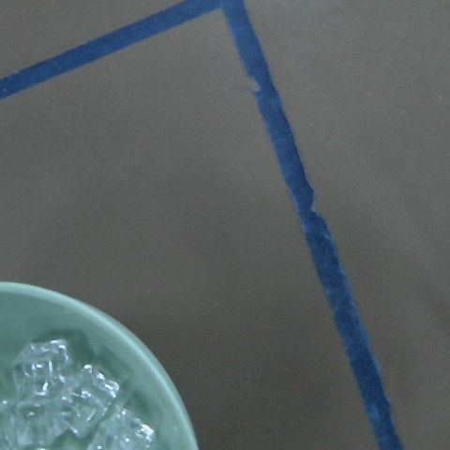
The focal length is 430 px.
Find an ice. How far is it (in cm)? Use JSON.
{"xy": [122, 431], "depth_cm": 17.5}
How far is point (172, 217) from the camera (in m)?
0.188
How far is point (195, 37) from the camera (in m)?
0.194
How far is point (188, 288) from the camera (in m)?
0.184
